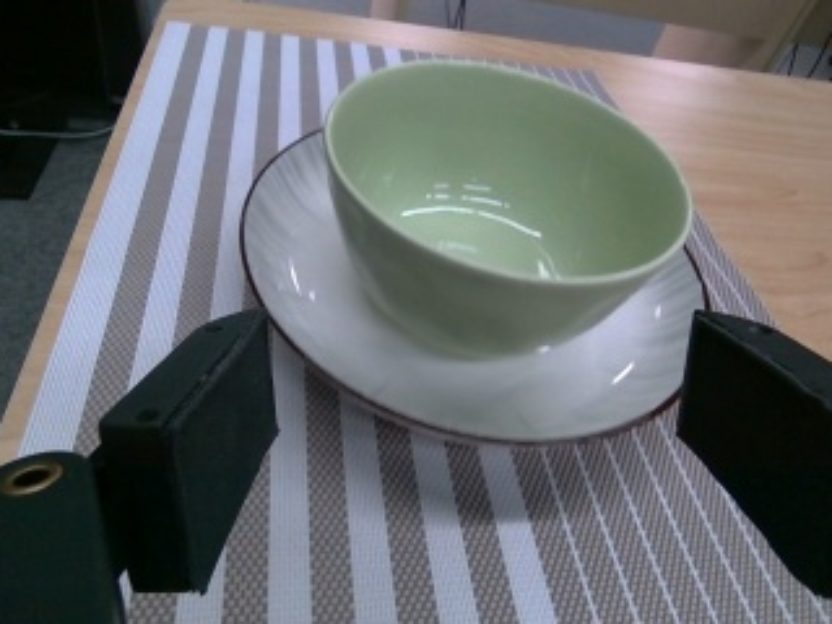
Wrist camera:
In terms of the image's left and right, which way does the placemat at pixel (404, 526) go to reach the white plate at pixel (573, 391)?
right
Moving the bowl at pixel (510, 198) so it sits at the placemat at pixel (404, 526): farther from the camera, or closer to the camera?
closer
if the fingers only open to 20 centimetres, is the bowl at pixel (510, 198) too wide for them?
No.
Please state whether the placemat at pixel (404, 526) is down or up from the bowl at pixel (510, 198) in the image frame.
down
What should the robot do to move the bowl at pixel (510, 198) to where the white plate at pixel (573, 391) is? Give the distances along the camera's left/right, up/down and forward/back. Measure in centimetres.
1.6 right, 8.0 down, 4.5 back
